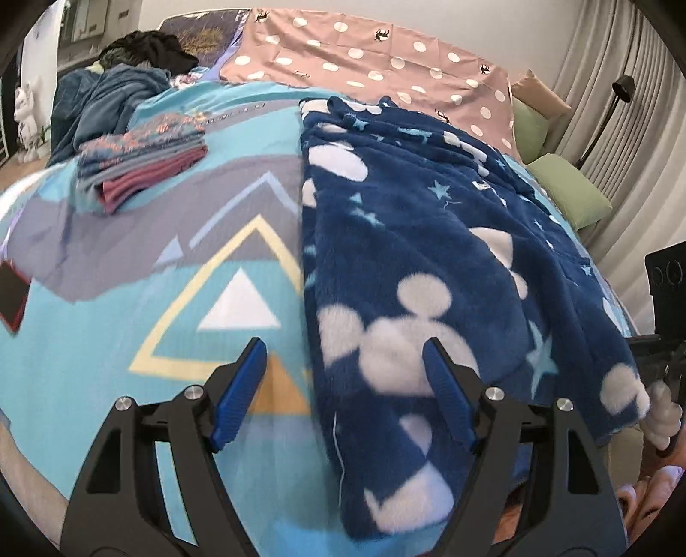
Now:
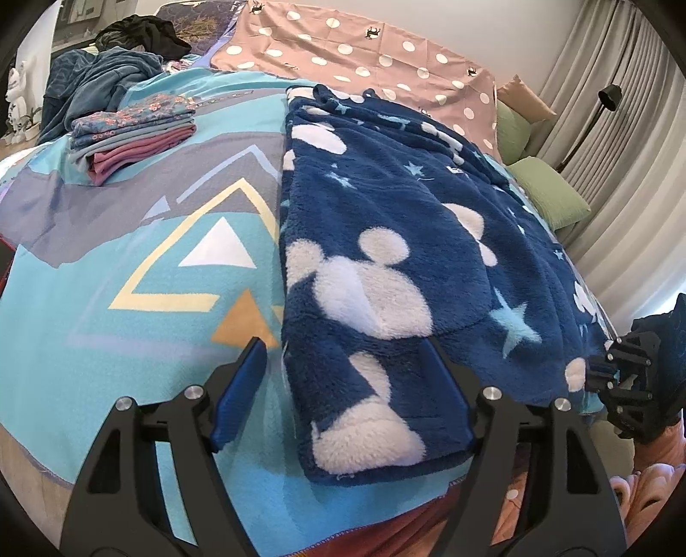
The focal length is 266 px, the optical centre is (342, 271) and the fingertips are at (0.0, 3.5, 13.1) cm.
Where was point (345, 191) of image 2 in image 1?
[374, 230]
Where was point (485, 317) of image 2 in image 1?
[523, 360]
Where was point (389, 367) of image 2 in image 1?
[432, 426]
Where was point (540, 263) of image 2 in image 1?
[569, 285]
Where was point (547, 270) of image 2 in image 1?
[576, 291]
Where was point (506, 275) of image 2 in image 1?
[538, 305]
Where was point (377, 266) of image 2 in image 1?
[421, 320]
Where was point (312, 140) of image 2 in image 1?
[332, 166]
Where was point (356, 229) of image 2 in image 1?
[392, 278]
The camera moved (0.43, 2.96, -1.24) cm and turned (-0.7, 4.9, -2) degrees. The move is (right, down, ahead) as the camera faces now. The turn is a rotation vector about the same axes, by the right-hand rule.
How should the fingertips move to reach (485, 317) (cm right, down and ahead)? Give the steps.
Match in image 1: (523, 360)
Lens distortion: too large to triangulate
Depth by eye: about 14.7 cm
Right of the camera: about 9.0 cm
Down from the camera: about 2.9 cm
From the fingertips = (right, down, depth) - fingertips = (9.0, 2.9, 14.7) - (0.0, 3.5, 13.1) = (9.0, -0.6, 1.6) cm
Between the fingers? no
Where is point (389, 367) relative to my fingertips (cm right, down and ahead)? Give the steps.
Match in image 1: (432, 426)
Lens distortion: too large to triangulate
Depth by eye: about 11.7 cm
Right of the camera: about 2.2 cm
Down from the camera: about 4.5 cm
From the fingertips = (right, down, depth) - fingertips = (2.2, 4.5, 11.7) - (0.0, 3.5, 13.1) = (2.2, 1.0, -1.4) cm
Between the fingers? maybe
